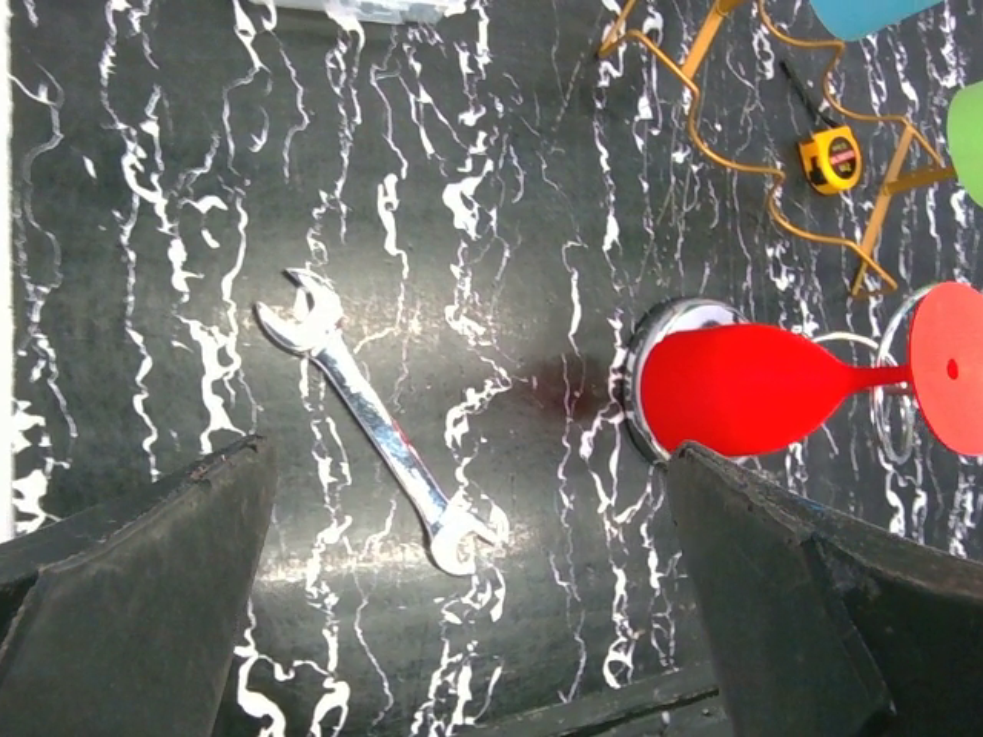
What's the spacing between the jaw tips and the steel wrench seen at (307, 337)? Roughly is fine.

272 millimetres.

